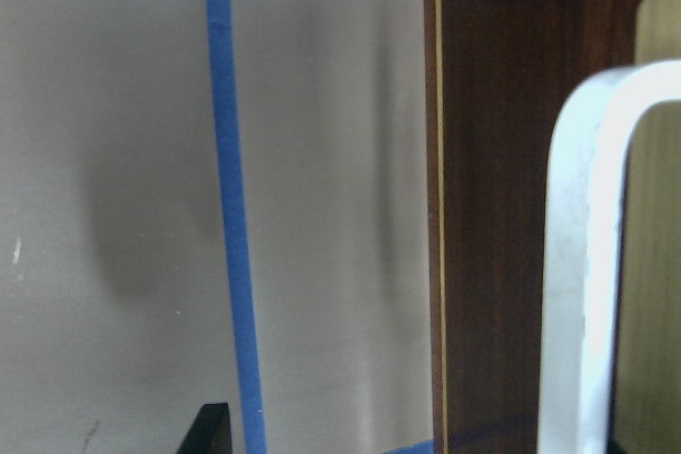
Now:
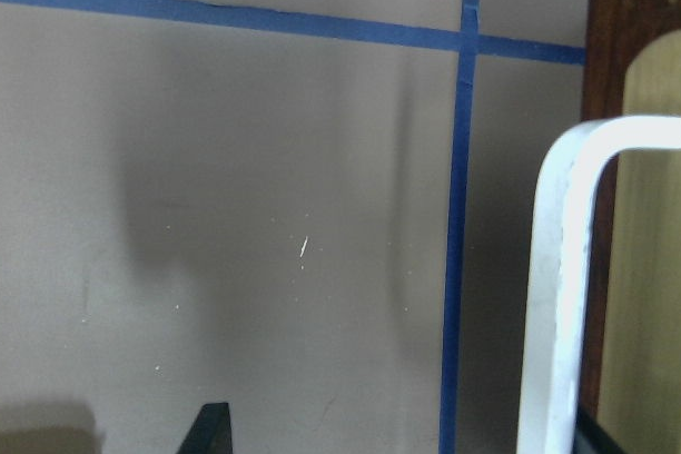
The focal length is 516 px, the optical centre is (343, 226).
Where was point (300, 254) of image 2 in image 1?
[14, 260]
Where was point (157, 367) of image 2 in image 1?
out of view
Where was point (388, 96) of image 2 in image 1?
[111, 48]
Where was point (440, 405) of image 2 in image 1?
[241, 417]
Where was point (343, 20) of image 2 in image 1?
out of view
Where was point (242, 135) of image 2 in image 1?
out of view
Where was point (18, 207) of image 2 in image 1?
out of view
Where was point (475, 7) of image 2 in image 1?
out of view
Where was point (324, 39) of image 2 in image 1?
out of view
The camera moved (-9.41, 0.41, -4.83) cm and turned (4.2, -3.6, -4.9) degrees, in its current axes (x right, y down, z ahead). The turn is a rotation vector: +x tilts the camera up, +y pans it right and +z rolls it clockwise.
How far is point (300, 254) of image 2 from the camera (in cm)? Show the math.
In image 1: (14, 260)
Lens distortion: small
Without the rotation = (14, 260) rotated by (-4.2, 3.6, 4.9) degrees = (53, 270)
Shift in x = 53 − 300 = -247 px
Pixels from centre = 53 − 343 = -290 px
Depth = (focal length × move right − pixels from centre × move ahead) ÷ shift = (516 × (-9.41) − (-290) × (-4.83)) ÷ (-247) = (-4855.56 − 1400.7) ÷ (-247) = -6256.26 ÷ (-247) = 25.3 cm
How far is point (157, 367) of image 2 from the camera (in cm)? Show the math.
In image 1: out of view, so can't triangulate
Estimated depth ≈ 23.9 cm
